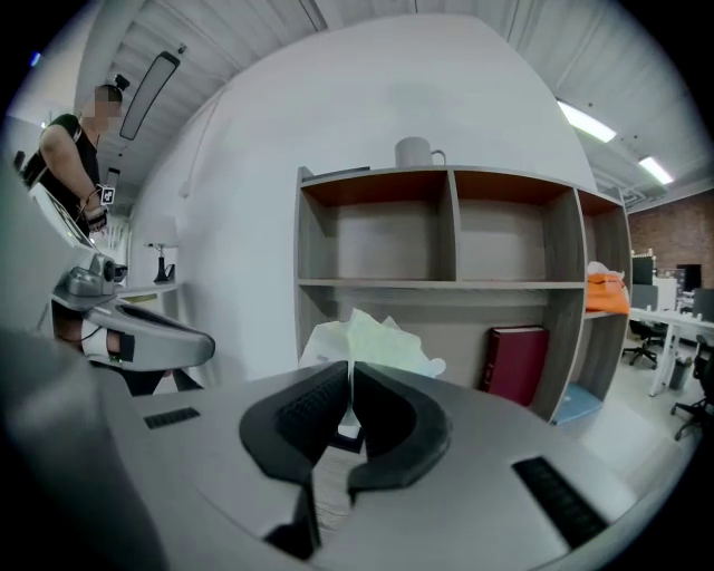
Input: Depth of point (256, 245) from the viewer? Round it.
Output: roughly 53 cm
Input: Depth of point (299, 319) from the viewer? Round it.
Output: roughly 35 cm
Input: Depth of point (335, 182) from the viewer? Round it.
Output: roughly 32 cm
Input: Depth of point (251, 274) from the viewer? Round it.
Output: roughly 54 cm
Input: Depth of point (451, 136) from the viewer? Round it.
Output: roughly 35 cm
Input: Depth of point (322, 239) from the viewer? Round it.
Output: roughly 44 cm
